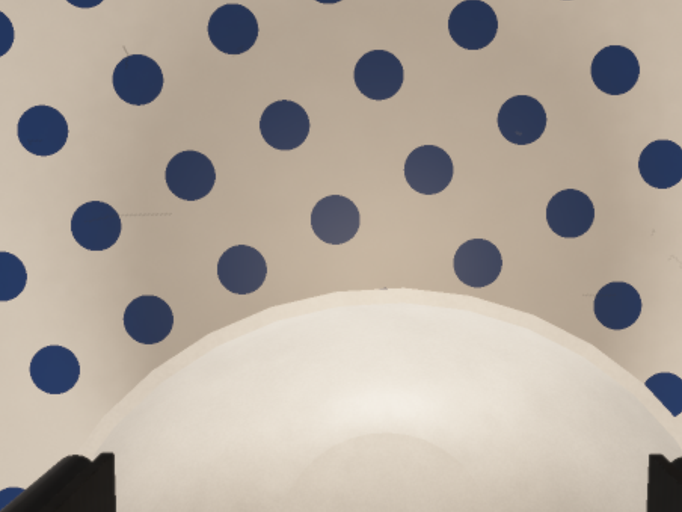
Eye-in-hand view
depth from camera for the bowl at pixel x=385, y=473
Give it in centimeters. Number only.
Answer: 19.3
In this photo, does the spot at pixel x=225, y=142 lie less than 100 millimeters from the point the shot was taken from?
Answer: no
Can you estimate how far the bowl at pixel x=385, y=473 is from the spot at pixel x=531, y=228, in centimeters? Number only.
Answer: 8.2
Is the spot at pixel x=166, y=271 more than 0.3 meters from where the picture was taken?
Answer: no
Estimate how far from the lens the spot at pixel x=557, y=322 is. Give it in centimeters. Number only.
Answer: 19.3
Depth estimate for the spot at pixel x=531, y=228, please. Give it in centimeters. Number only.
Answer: 19.2
